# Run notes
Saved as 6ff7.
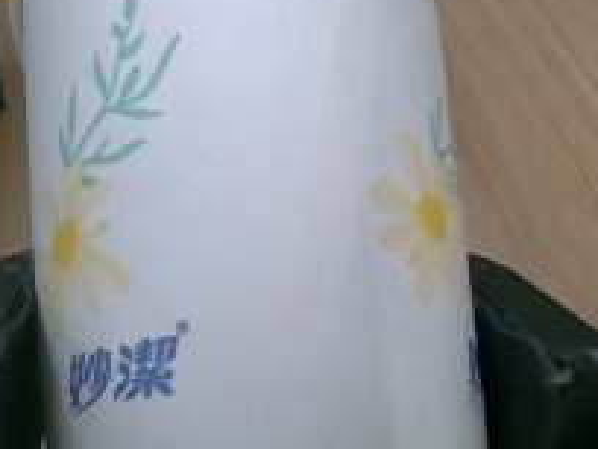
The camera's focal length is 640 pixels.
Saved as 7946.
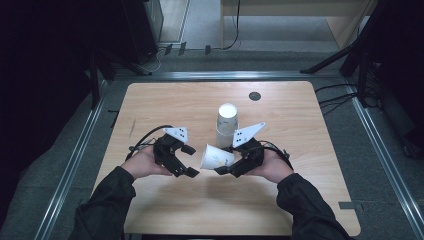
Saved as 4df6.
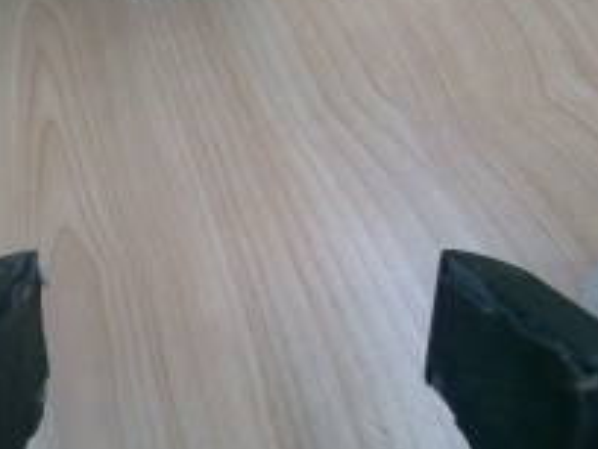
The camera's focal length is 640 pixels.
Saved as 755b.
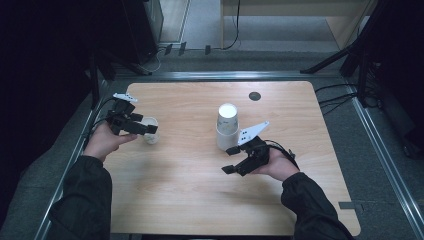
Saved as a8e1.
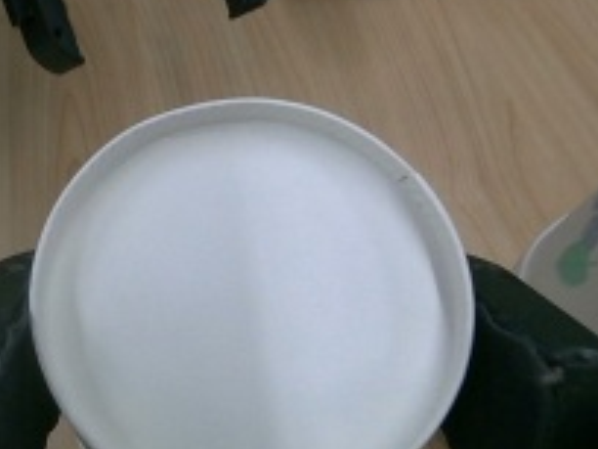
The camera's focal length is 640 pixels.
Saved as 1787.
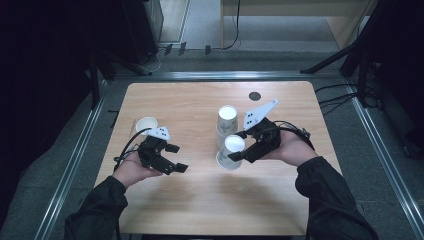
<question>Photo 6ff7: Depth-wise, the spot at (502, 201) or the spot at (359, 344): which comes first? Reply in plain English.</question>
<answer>That's the spot at (359, 344).</answer>
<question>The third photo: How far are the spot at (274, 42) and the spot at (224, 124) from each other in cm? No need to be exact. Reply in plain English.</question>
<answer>Just about 5 cm.</answer>
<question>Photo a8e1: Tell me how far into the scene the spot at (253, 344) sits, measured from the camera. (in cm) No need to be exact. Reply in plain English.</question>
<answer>Somewhere near 8 cm.</answer>
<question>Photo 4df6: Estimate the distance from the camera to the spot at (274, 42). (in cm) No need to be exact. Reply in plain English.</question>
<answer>About 27 cm.</answer>
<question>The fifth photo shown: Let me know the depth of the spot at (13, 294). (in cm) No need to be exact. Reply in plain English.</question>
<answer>Somewhere near 8 cm.</answer>
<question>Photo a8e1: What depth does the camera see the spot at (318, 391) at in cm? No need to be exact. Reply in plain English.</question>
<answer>About 8 cm from the camera.</answer>
